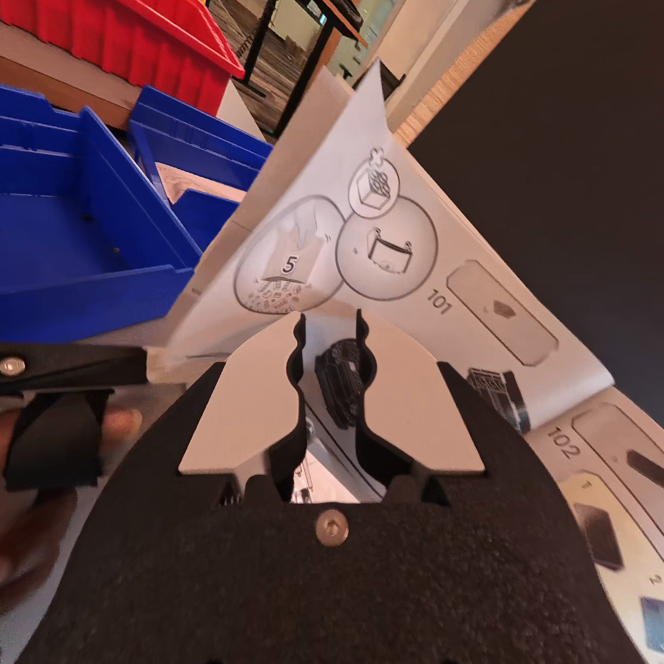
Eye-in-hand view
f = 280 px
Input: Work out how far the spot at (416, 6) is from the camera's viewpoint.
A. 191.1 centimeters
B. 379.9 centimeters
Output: B
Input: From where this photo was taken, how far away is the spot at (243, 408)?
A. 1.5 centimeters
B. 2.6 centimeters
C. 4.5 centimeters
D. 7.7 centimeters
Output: D
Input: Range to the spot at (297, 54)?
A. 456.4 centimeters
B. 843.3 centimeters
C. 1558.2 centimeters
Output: A
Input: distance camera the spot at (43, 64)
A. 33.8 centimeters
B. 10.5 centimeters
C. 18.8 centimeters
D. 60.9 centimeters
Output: A
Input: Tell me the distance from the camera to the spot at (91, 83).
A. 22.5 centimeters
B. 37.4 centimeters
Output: B
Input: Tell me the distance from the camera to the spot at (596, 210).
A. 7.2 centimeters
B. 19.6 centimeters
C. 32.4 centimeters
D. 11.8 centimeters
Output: D
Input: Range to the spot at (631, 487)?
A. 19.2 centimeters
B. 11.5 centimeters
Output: B
